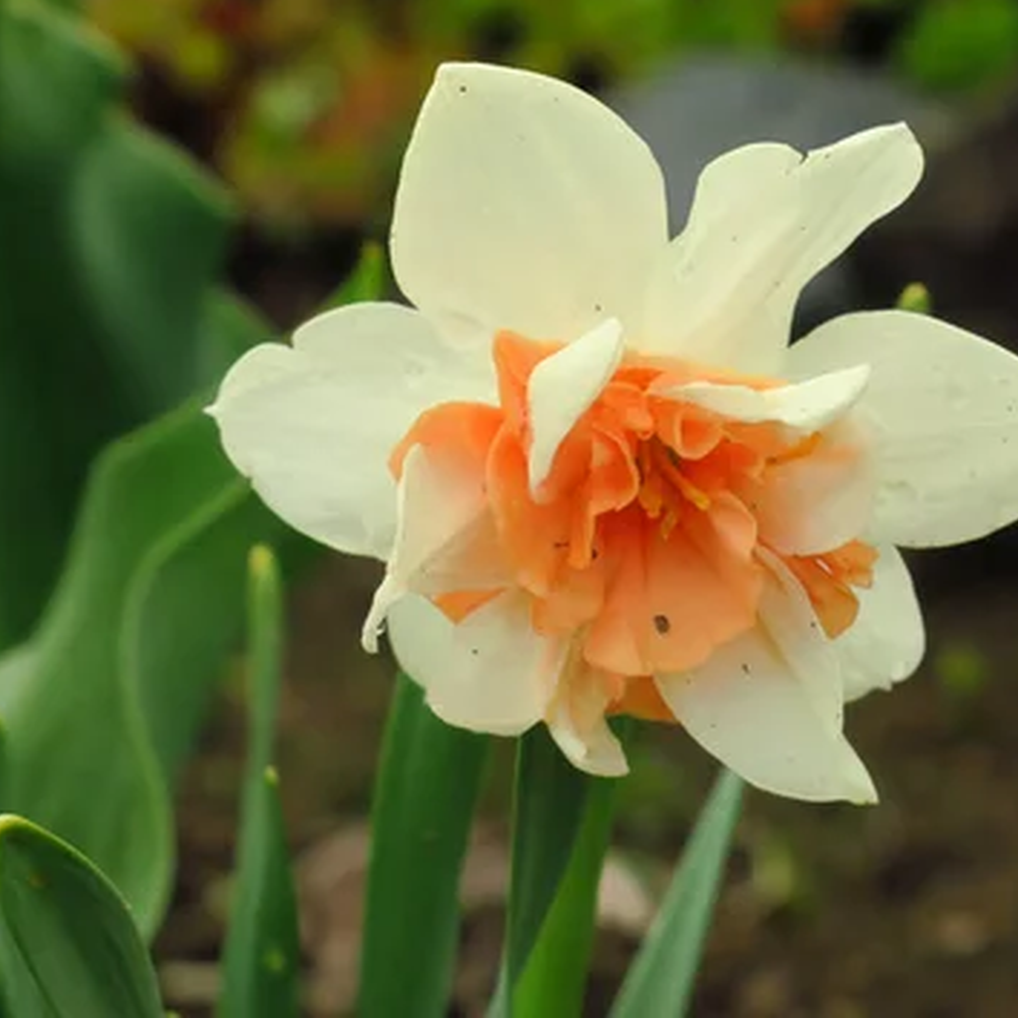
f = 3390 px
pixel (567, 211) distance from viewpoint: 33 centimeters.
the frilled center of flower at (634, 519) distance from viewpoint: 33 centimeters.
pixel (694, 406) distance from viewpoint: 32 centimeters.
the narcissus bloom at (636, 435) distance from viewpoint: 32 centimeters.
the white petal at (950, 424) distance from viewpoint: 34 centimeters.
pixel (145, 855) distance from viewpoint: 46 centimeters.
